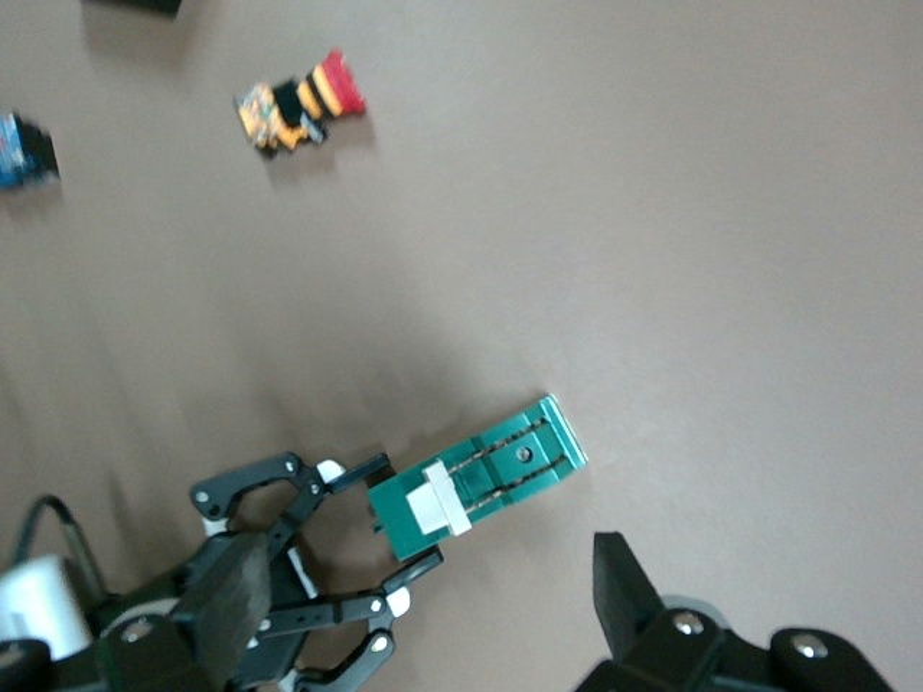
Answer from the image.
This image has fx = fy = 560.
**Question:** How far away is the green block @ column 521, row 457 from the hand's fingertips?
**Answer:** around 140 mm

